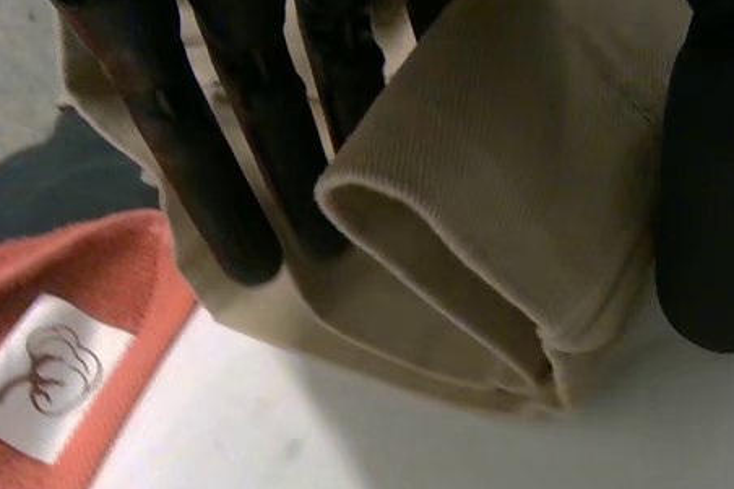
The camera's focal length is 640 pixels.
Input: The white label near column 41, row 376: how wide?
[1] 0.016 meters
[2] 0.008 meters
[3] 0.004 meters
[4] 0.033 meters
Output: 4
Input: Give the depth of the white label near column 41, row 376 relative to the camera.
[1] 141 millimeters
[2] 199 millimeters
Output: 2
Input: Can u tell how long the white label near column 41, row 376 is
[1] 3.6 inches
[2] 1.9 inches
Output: 2
